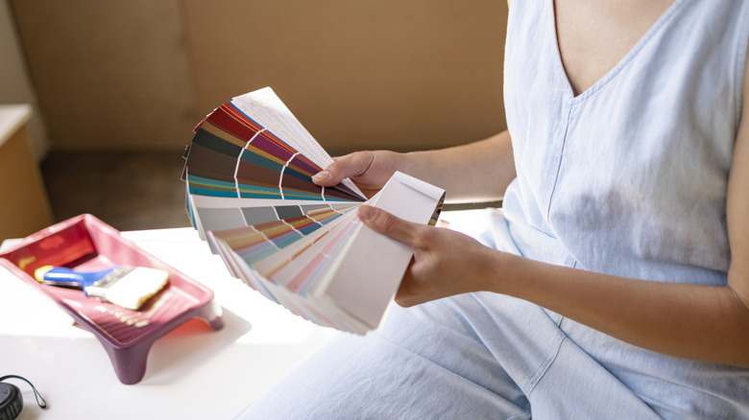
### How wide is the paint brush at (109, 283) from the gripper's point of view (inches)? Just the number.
1.7

